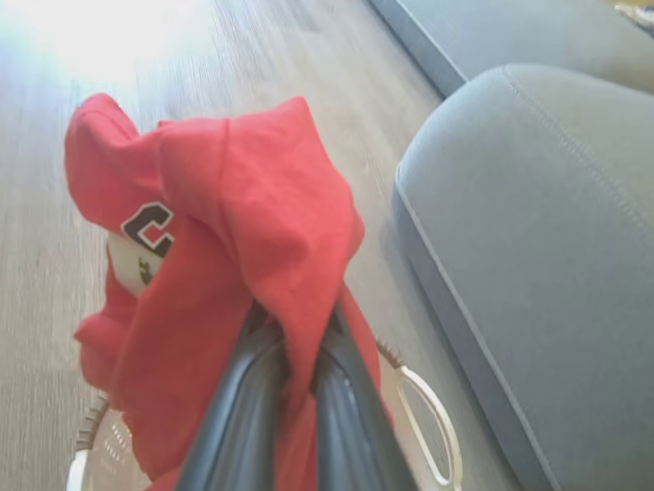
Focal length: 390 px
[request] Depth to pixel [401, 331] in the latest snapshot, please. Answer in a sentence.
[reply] The camera is 62.2 centimetres from pixel [401, 331] in the latest snapshot.
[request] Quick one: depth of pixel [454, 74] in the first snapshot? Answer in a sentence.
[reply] The camera is 104.0 centimetres from pixel [454, 74] in the first snapshot.
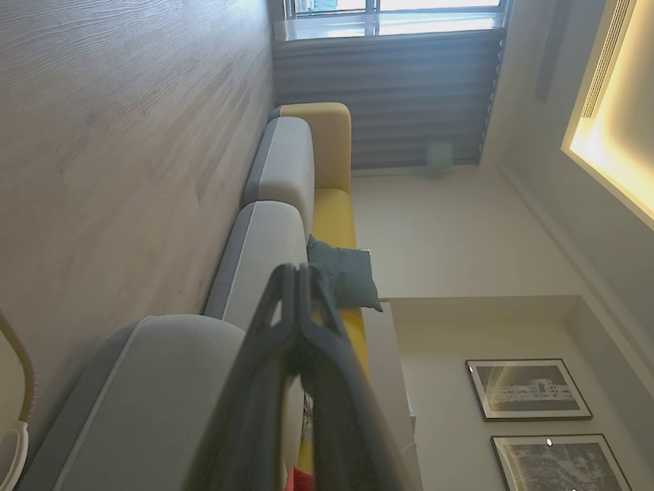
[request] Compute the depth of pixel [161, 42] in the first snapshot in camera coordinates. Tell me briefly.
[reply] Depth: 82.5 centimetres.
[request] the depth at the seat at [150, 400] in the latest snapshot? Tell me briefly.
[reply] Estimated at 61.1 centimetres.
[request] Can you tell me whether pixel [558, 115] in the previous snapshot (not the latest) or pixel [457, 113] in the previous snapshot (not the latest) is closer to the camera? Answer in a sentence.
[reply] The nearer one is pixel [558, 115] in the previous snapshot (not the latest).
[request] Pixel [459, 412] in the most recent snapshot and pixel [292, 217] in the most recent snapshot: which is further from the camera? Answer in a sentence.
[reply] I'd go with pixel [459, 412] in the most recent snapshot.
